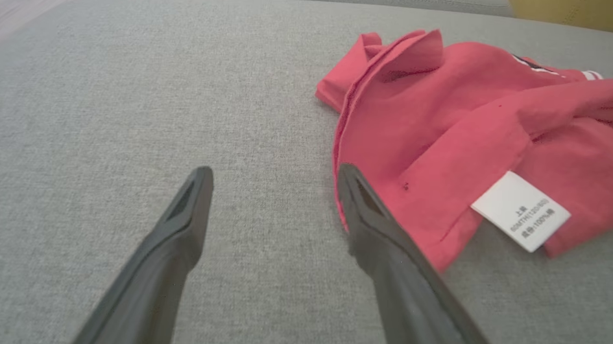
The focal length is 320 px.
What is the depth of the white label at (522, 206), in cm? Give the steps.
Actual size ≈ 2.5 cm
Endpoints: (504, 231), (537, 189)
Apparent size = √((537 − 504)² + (231 − 189)²) = 53 px
Distance = focal length × actual size ÷ apparent size = 320 × 2.5 ÷ 53 = 15.1 cm
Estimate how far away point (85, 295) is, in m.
0.138
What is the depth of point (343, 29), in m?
0.319
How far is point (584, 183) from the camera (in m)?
0.157
